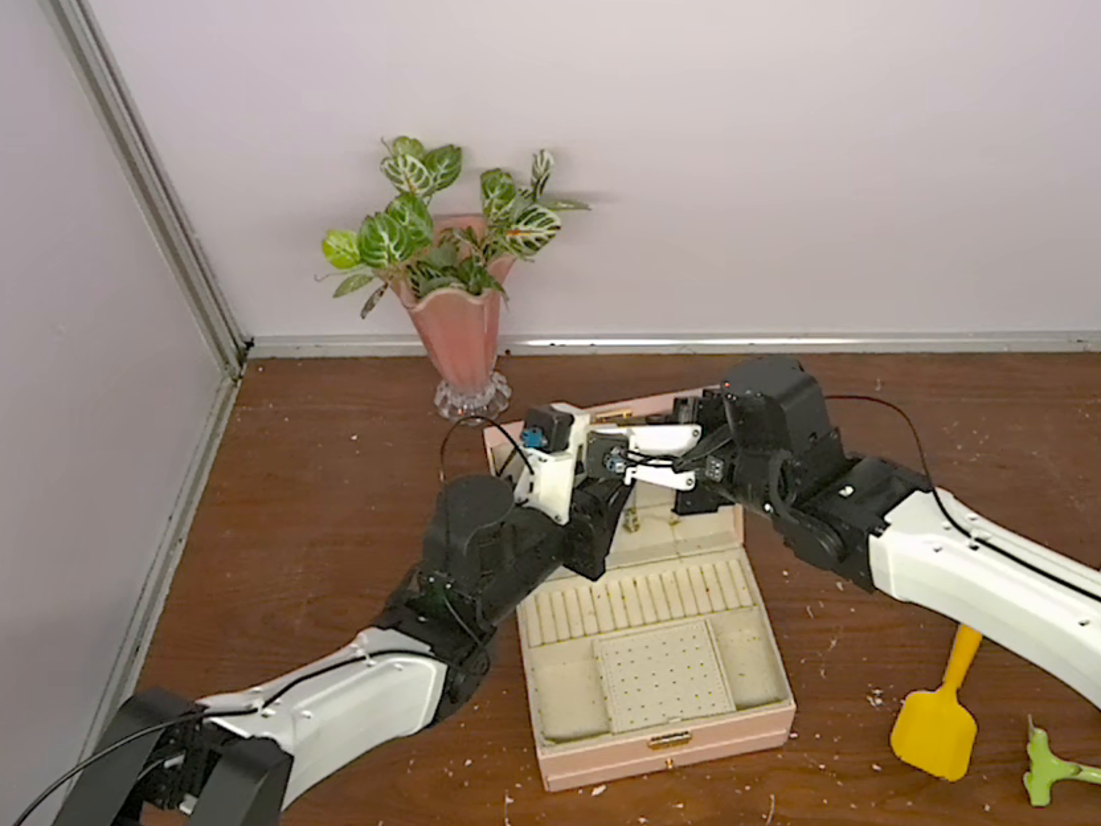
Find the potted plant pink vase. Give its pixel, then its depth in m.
(450, 272), 1.034 m
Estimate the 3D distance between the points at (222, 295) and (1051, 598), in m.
1.057
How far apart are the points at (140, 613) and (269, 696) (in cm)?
63.4
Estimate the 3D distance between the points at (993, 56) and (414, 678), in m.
0.847
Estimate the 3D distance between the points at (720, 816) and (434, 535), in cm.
40.9
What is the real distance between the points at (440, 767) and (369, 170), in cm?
59.0
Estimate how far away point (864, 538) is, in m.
0.605
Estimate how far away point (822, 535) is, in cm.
62.8
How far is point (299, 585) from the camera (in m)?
1.025
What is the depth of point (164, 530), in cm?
112.5
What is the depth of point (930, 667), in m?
0.950
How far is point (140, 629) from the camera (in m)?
1.040
